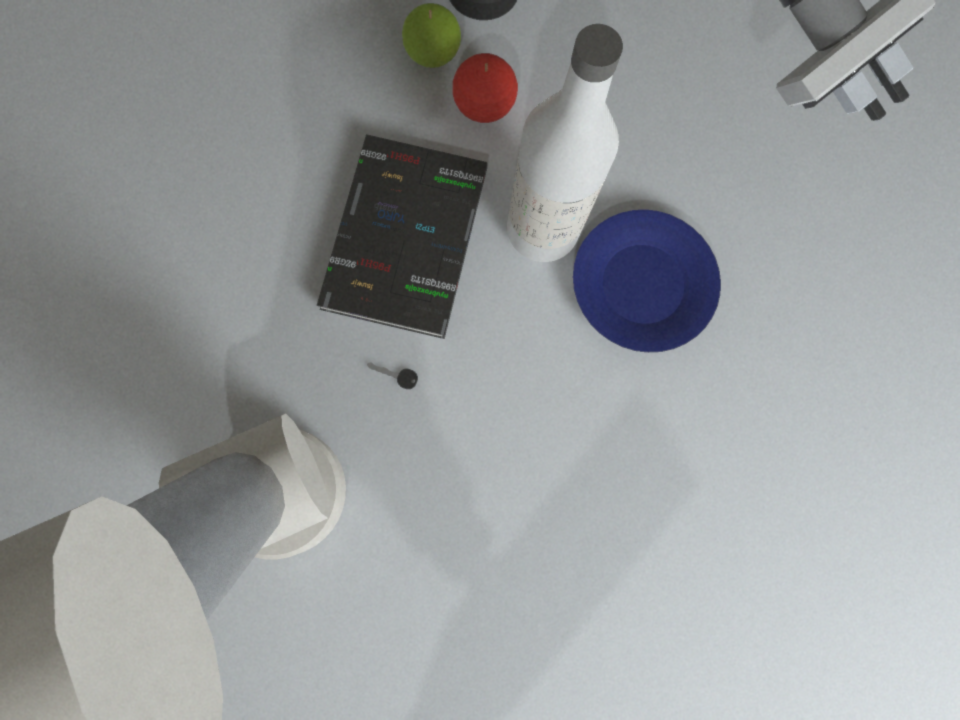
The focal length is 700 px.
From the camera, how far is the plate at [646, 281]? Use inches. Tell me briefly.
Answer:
It's roughly 28.2 inches from the lens.
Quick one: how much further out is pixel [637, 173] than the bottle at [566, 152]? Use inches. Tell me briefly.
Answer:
Pixel [637, 173] is 9.0 inches farther back.
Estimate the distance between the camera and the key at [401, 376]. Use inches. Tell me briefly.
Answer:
Somewhere near 27.2 inches.
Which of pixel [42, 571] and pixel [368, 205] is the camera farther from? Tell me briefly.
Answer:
Pixel [368, 205] is more distant.
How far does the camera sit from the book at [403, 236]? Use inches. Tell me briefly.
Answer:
Around 27.8 inches.
